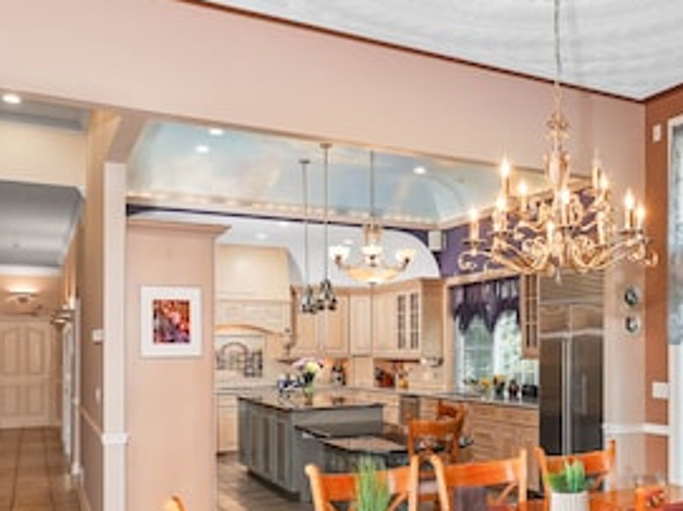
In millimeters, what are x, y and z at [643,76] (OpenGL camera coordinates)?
(2006, 1191, -4927)

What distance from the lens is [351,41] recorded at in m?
4.60

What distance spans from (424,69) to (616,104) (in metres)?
1.56

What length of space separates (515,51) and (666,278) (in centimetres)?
191

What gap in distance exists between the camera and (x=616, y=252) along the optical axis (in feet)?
11.2

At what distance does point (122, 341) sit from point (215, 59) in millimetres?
1906

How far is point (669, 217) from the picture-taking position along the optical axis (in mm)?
5111

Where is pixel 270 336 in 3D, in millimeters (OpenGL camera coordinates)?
(-912, -1147, -11073)

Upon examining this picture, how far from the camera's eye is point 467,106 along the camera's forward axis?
192 inches

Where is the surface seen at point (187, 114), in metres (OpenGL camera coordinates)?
(-0.74, 0.70, -4.22)

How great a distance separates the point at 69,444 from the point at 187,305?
5223 mm

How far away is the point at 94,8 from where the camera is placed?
411 cm

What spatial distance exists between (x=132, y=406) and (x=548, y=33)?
3566 mm

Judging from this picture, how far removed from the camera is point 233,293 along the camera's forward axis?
10900mm

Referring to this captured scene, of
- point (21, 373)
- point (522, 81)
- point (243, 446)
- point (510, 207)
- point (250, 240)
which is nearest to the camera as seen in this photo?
point (510, 207)

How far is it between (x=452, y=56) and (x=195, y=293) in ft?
7.82

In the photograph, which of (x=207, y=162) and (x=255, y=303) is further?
(x=255, y=303)

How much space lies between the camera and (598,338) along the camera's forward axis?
19.1 ft

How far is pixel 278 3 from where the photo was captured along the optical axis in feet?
13.7

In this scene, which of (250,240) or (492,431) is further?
(250,240)

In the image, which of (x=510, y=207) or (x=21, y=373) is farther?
(x=21, y=373)

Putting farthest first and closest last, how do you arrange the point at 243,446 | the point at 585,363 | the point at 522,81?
the point at 243,446 → the point at 585,363 → the point at 522,81

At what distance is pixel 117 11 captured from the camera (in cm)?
415
